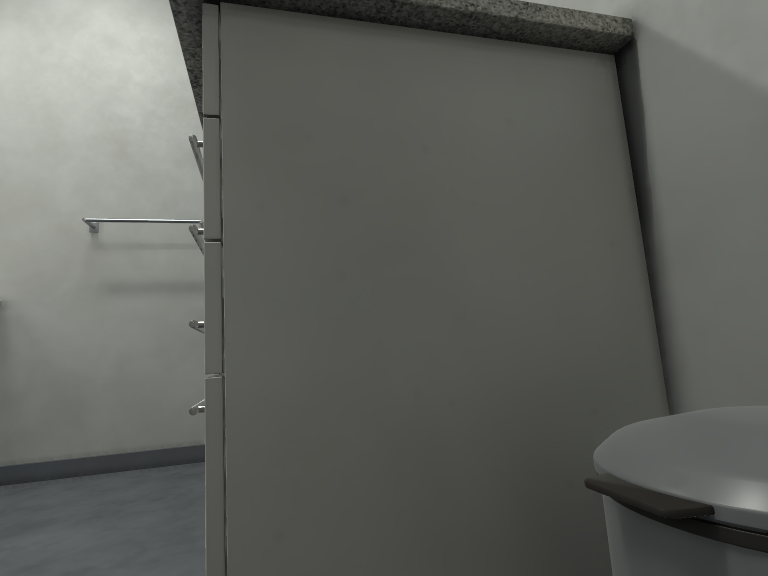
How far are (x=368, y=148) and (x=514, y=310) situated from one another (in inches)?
10.64

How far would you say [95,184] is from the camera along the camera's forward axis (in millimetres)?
2220

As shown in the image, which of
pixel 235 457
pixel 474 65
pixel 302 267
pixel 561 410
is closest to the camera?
pixel 235 457

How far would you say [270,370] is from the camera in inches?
18.82

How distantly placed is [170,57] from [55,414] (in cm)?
188.0

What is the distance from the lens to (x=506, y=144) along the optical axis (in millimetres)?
601

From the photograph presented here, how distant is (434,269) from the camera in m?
0.55

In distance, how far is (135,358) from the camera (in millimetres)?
2143

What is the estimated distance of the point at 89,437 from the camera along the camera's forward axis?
80.49 inches

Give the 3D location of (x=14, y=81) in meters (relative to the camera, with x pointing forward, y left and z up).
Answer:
(2.200, 1.808, 1.011)

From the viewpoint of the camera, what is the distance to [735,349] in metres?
0.52

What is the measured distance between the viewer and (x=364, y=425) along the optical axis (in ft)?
1.62

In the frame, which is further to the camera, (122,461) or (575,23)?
(122,461)

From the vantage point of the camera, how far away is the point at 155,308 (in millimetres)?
2200

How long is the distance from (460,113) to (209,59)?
312 mm

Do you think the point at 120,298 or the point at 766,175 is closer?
the point at 766,175

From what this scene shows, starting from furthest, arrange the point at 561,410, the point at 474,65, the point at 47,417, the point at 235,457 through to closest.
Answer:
the point at 47,417
the point at 474,65
the point at 561,410
the point at 235,457

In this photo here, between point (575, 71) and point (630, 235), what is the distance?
0.25 meters

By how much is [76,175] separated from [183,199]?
19.57 inches

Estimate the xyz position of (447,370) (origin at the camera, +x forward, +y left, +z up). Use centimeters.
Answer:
(52.9, -7.5, -9.7)

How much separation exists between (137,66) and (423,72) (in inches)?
94.46

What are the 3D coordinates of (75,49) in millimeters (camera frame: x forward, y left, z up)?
(2297, 1576, 1219)

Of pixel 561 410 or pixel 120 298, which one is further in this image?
pixel 120 298
